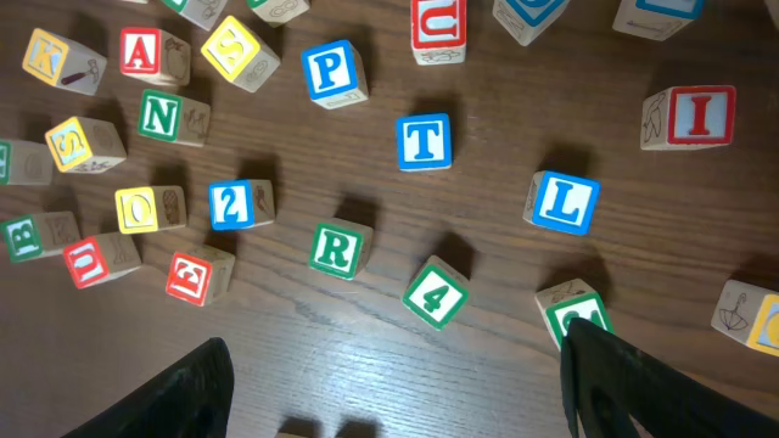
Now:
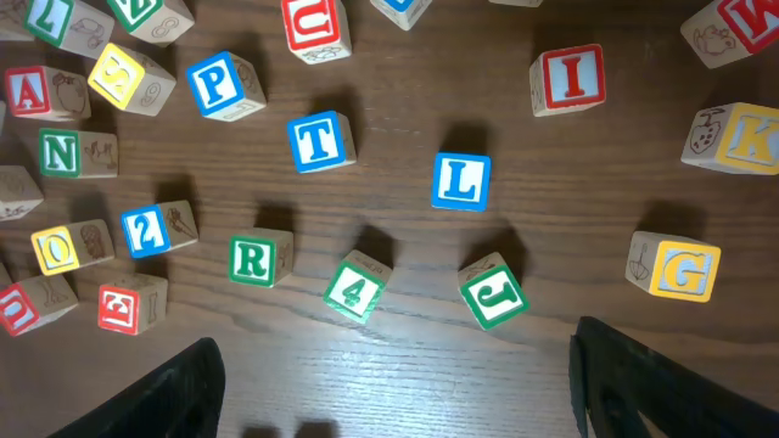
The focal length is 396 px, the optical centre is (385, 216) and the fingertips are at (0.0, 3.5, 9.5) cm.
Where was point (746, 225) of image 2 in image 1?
out of view
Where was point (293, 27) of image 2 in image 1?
[420, 26]
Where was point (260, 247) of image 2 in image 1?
[346, 238]
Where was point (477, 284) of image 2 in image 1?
[564, 308]
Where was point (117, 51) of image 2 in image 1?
[236, 25]
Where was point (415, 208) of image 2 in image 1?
[503, 222]
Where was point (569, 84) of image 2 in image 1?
[694, 122]
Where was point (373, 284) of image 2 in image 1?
[457, 292]
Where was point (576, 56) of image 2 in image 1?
[707, 95]
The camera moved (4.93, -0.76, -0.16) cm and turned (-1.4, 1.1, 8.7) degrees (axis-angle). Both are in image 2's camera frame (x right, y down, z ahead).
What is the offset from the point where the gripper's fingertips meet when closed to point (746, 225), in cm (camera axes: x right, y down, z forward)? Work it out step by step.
Same point in image 1: out of view, so can't triangulate
Estimated depth ≈ 22.6 cm
Right of the camera ≈ 20.9 cm
Down from the camera ≈ 0.5 cm
Offset = (right, down, depth) - fingertips = (20.9, 0.5, 22.6) - (0.0, 3.5, 9.5) = (20.9, -3.0, 13.1) cm
If I closed now, would that point be between the fingertips? no
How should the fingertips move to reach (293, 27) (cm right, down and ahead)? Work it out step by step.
Same point in image 1: (420, 26)
Lens distortion: small
With the camera's turn undone = (420, 26) rotated by (1.4, -1.1, -8.7) degrees = (383, 12)
Shift in x = 383 - 293 = 90 px
Pixels from centre = 383 - 385 = -2 px
Depth = (focal length × move right - pixels from centre × move ahead) / shift = (396 × 4.93 - (-2) × (-0.16)) / 90 = (1952.28 - 0.32) / 90 = 1951.96 / 90 = 21.7 cm
Right of the camera ≈ -5.1 cm
Down from the camera ≈ -10.5 cm
Offset = (right, down, depth) - fingertips = (-5.1, -10.5, 21.7) - (0.0, 3.5, 9.5) = (-5.1, -14.0, 12.2) cm
If I closed now, would that point be between the fingertips? no
